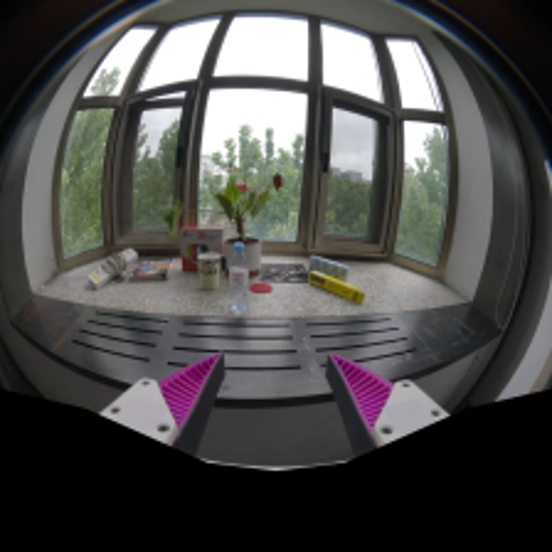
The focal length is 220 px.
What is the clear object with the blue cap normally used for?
Holding drinking water

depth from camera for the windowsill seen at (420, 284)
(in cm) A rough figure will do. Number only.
102

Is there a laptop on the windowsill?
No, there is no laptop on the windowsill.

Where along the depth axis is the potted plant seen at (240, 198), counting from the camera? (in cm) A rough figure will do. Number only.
97

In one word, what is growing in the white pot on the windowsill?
Plant

